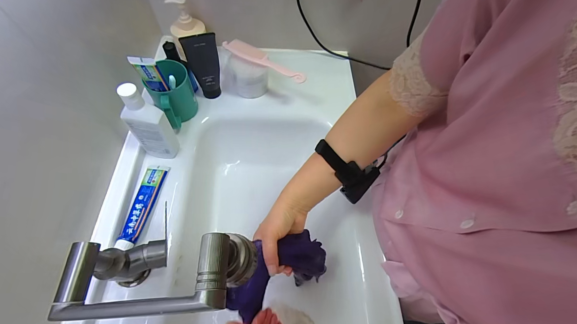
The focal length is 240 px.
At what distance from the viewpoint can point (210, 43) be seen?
1.584ft

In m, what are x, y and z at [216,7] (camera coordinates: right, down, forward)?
(-0.199, -0.430, 0.680)

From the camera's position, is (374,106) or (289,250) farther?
(289,250)

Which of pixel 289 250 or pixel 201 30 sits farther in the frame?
pixel 201 30

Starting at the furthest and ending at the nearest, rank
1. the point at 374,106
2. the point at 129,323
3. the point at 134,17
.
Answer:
the point at 134,17
the point at 129,323
the point at 374,106

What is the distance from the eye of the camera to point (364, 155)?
0.359m

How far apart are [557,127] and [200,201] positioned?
62.1cm

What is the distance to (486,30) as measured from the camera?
20.4 cm

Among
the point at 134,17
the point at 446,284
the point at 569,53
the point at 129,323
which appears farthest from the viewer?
the point at 134,17

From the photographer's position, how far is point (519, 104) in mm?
192

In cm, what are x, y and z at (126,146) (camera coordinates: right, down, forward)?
(-32.3, -3.1, 48.7)

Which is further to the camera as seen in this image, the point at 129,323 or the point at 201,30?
the point at 201,30

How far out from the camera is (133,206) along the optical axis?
1.440 ft

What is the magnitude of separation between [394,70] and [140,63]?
1.274 ft

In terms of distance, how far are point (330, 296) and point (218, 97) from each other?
51.1 centimetres

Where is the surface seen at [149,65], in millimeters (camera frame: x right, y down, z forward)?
(-227, -159, 401)

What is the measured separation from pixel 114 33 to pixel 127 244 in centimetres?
43.9

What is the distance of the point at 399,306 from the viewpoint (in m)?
0.410

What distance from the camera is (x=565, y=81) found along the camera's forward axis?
167mm

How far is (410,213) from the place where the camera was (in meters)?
0.309

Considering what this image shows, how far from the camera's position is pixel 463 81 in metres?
0.230

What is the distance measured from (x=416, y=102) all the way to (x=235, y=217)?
0.502m

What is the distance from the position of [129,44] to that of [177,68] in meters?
0.149
